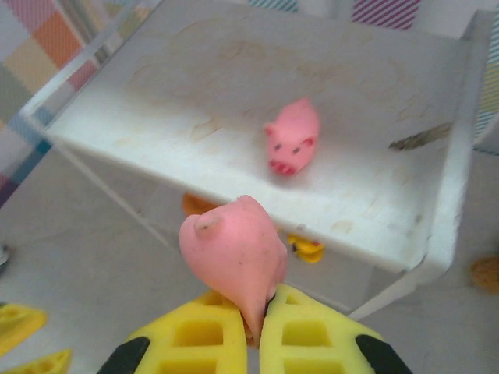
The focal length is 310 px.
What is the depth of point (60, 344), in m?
0.49
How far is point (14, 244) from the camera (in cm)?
58.4
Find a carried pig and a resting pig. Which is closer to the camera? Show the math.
Carried pig: pixel (235, 252), depth ≈ 7.6 cm
Resting pig: pixel (294, 145), depth ≈ 18.2 cm
Compare the depths: 7.6 < 18.2
Closer: carried pig
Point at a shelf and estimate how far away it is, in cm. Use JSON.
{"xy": [196, 102], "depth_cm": 24.3}
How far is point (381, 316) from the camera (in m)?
0.45
